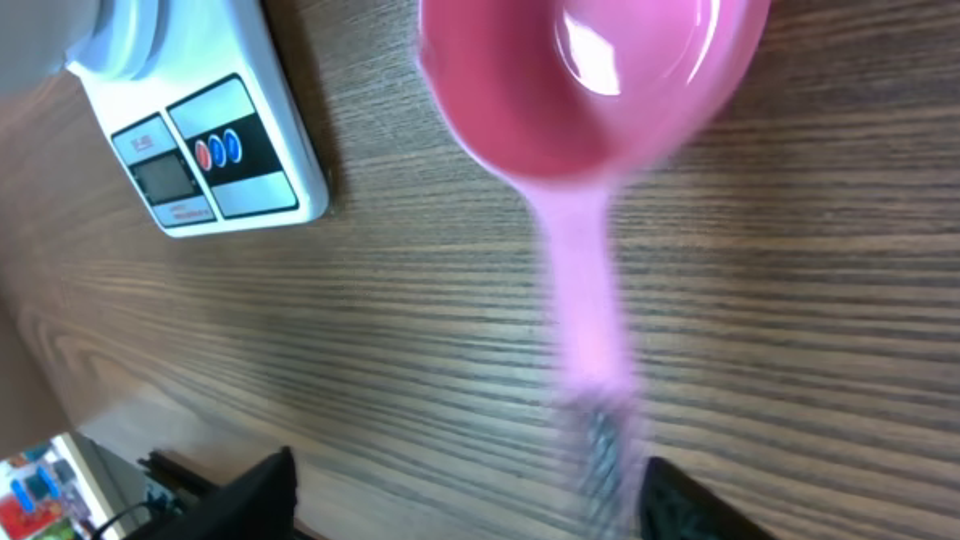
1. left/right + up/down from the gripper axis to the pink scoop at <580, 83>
right: 1.1 in, then up: 2.5 in
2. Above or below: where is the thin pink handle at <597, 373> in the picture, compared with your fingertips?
above
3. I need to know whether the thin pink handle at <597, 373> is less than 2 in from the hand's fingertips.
nope
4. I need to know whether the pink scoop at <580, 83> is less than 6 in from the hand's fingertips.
yep
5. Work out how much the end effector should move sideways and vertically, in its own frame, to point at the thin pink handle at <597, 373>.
right: 1.7 in, then down: 1.1 in
